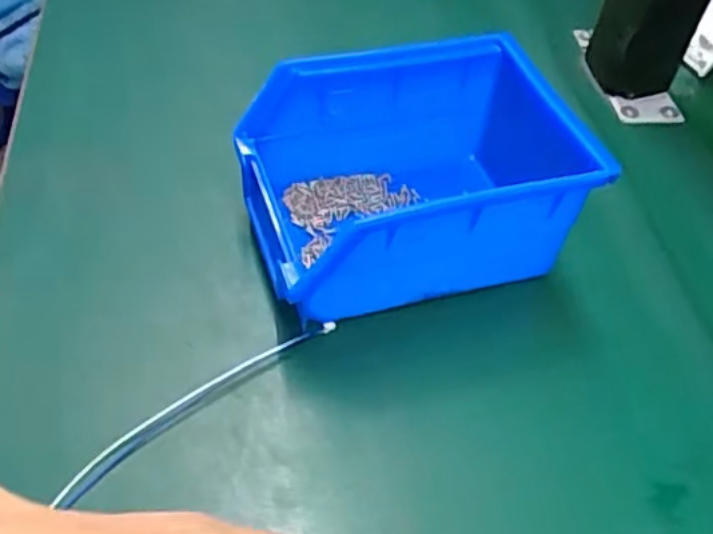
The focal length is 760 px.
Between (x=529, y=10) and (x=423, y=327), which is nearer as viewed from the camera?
(x=423, y=327)

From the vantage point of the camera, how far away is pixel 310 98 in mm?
357

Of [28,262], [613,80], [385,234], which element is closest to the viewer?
[385,234]

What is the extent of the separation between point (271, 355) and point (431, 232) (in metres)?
0.086

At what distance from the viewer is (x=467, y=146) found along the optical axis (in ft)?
1.318

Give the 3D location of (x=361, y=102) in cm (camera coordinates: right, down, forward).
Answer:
(0.2, -7.9, 36.6)

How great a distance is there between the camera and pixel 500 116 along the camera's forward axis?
392 millimetres

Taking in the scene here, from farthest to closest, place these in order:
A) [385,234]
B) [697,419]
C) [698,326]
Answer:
[698,326]
[697,419]
[385,234]

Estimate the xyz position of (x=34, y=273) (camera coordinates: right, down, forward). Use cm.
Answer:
(-41.6, 0.8, 97.8)

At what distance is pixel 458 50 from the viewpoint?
14.41 inches

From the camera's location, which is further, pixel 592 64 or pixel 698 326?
pixel 592 64

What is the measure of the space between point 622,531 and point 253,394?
15.2cm

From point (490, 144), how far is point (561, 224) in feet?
0.292

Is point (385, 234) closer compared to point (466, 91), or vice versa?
point (385, 234)

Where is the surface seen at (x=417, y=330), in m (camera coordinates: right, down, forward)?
(0.027, 0.029, 0.342)

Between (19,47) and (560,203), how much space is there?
2.320 ft

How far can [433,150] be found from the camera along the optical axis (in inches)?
15.64

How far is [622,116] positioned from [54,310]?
0.788 meters

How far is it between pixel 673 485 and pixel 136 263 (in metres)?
0.783

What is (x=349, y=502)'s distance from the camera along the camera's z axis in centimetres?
28.6

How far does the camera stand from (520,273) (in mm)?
353

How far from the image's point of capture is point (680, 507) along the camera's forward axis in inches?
11.47

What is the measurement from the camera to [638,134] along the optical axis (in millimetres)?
454
